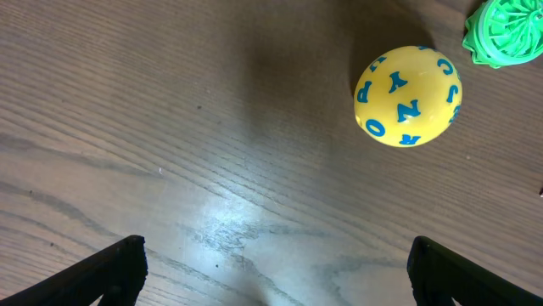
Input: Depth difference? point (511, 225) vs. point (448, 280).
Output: 0.154 metres
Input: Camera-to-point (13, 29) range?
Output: 0.219 metres
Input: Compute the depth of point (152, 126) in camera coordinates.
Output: 0.226 metres
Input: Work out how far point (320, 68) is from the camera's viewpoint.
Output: 0.218 metres
